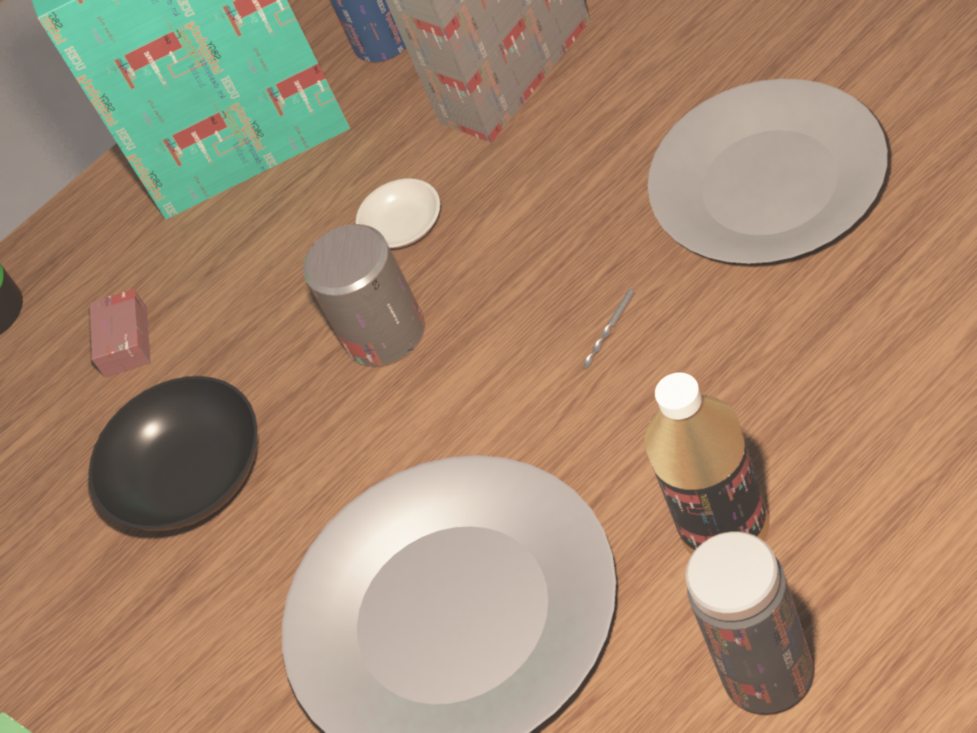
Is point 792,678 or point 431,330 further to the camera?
point 431,330

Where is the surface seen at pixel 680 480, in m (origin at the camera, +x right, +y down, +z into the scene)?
(0.135, 0.080, 1.382)

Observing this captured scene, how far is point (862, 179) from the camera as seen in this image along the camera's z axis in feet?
5.355

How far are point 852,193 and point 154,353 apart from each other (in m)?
0.632

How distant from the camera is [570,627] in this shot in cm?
146.6

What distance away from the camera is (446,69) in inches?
68.35

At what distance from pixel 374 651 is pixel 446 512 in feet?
0.419

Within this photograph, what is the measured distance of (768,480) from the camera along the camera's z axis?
150.5 cm

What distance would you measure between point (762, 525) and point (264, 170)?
65.0 centimetres

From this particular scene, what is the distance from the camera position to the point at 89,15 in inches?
65.47

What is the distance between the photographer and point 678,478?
1381 millimetres

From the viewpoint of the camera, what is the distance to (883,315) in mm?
1564

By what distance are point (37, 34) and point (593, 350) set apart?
6.639ft

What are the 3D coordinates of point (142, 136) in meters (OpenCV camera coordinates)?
(-0.314, -0.209, 1.775)

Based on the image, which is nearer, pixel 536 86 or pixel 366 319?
pixel 366 319

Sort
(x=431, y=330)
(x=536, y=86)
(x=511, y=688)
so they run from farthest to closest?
(x=536, y=86) → (x=431, y=330) → (x=511, y=688)

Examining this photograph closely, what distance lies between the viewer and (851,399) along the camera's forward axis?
1.527 metres
